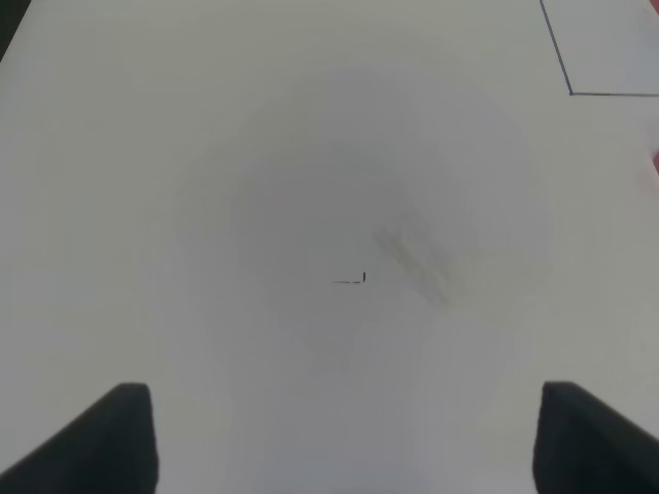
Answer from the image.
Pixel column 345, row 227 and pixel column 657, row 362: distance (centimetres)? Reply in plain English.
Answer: The Euclidean distance from pixel column 345, row 227 to pixel column 657, row 362 measures 20 cm.
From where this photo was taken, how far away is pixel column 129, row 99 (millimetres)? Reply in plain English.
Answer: The camera sees pixel column 129, row 99 at a depth of 478 mm.
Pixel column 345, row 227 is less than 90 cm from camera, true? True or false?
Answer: True
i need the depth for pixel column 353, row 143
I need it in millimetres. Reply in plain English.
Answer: Along the camera's viewing axis, pixel column 353, row 143 is 454 mm out.
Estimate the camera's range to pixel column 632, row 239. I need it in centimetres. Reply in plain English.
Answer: In this image, the depth of pixel column 632, row 239 is roughly 41 cm.
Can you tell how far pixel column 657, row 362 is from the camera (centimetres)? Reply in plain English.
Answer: The camera sees pixel column 657, row 362 at a depth of 36 cm.
